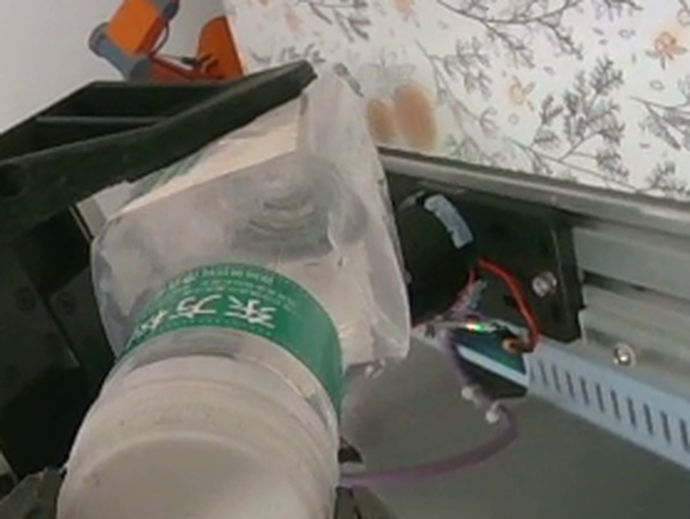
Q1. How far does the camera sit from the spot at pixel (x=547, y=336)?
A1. ~513 mm

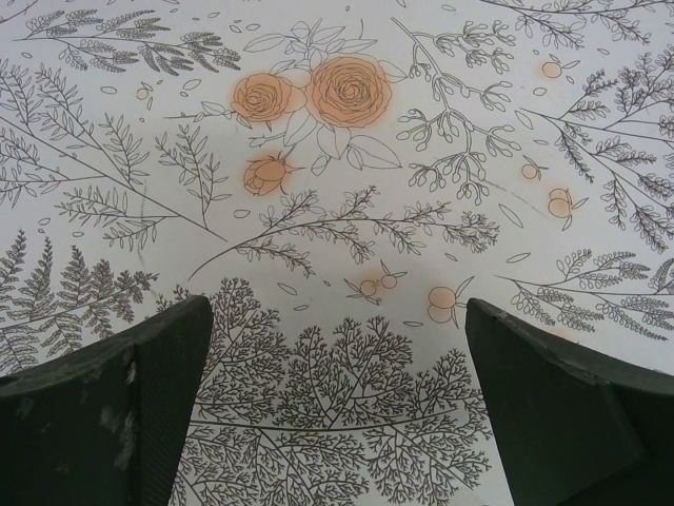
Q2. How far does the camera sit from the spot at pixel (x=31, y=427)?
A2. ~61 mm

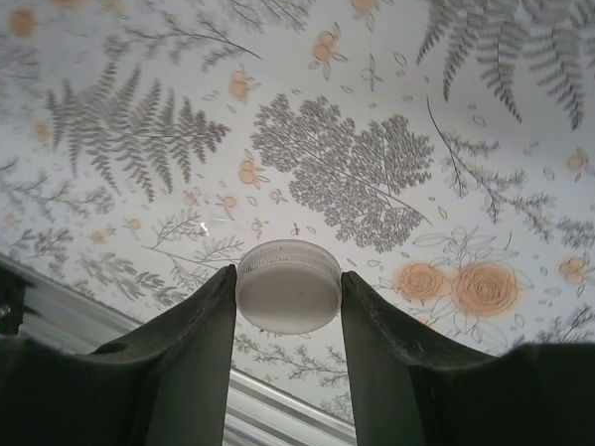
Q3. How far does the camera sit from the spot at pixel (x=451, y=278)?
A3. ~262 mm

